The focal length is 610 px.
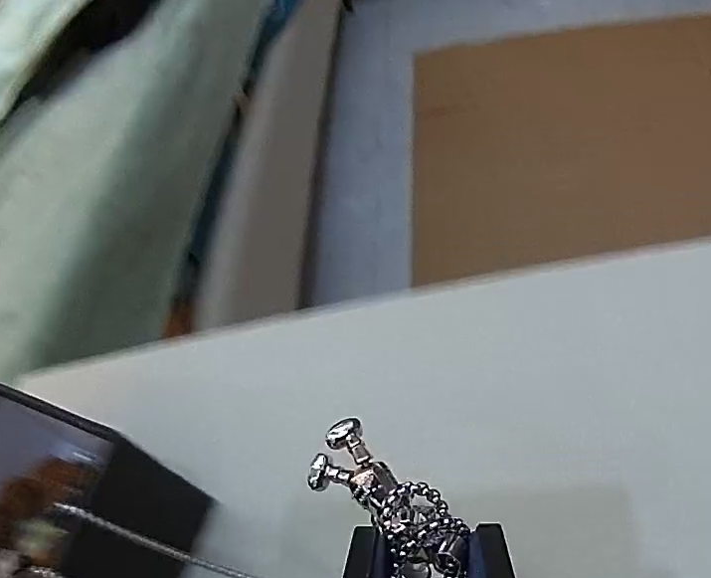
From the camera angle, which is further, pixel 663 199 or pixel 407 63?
pixel 407 63

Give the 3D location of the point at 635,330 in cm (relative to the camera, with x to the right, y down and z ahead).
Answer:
(9.1, 1.2, 18.6)

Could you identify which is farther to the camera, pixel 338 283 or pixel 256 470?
pixel 338 283

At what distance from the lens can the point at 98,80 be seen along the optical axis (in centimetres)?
55.3

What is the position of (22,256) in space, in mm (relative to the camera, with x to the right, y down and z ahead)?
(-235, -31, 389)

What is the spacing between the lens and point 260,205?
677 millimetres

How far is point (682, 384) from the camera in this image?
16.9 cm

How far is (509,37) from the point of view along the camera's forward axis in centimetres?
113.0

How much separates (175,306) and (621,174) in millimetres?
634

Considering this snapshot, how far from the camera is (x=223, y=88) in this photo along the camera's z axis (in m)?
0.64

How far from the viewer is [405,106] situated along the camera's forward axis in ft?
3.56

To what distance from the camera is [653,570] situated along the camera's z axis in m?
0.14

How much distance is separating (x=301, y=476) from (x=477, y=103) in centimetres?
93.2

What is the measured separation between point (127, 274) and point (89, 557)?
29.1cm

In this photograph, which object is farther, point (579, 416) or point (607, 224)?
point (607, 224)

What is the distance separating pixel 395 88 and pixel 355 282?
1.579ft

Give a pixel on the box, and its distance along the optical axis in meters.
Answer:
(135,512), 0.175 meters

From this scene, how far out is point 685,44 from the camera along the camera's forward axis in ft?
3.13

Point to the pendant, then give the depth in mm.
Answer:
(404,512), 119 mm
